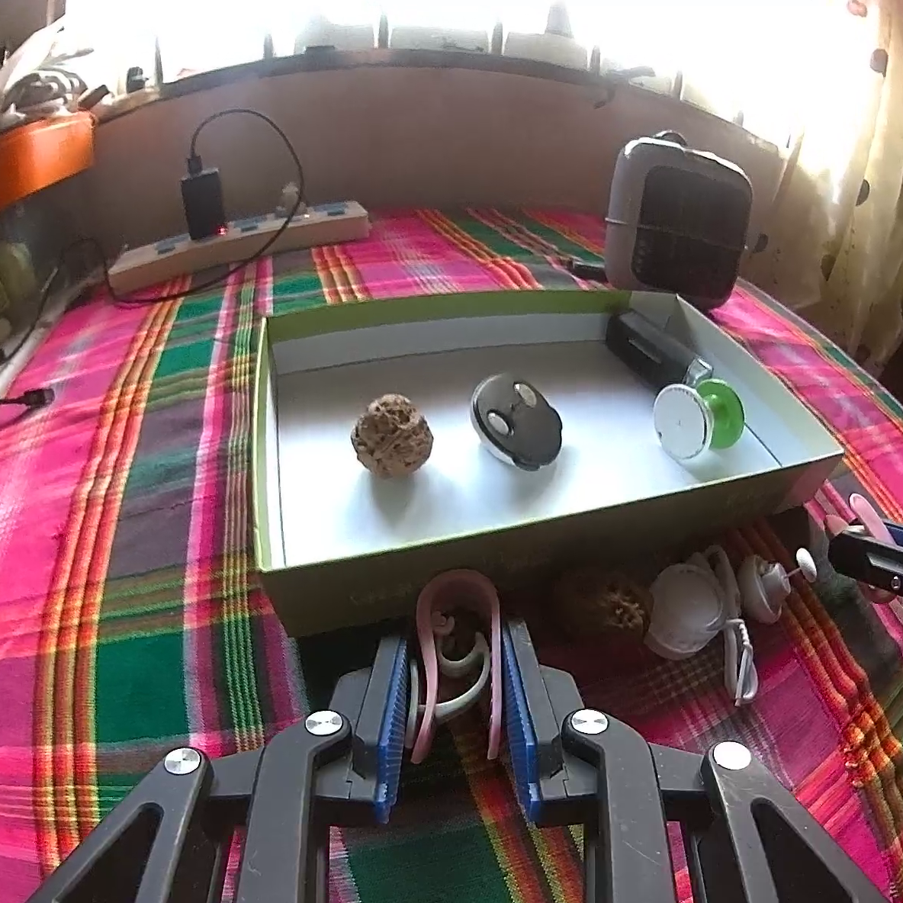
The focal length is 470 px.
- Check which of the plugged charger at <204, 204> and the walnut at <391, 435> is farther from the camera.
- the plugged charger
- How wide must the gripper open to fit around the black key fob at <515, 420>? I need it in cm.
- approx. 4.1 cm
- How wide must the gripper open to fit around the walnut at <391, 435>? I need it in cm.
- approx. 2.7 cm
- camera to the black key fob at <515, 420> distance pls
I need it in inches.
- approx. 6.8 in
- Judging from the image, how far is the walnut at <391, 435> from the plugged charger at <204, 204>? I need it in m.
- approx. 0.363 m
